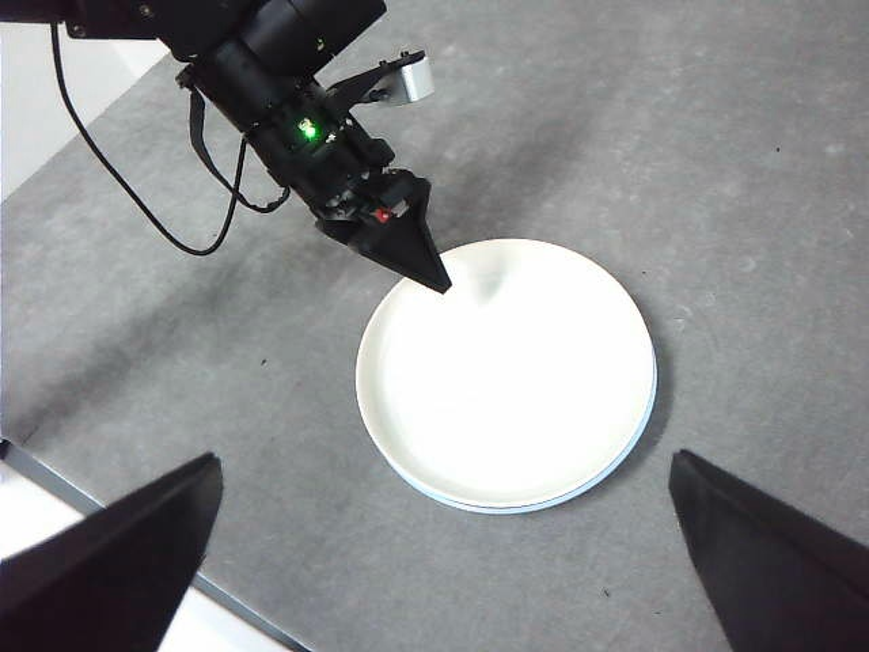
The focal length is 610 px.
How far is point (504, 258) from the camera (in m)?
0.480
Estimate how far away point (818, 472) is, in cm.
36.3
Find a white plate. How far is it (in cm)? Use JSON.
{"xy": [505, 387], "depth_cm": 43.8}
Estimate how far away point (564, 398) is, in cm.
42.5
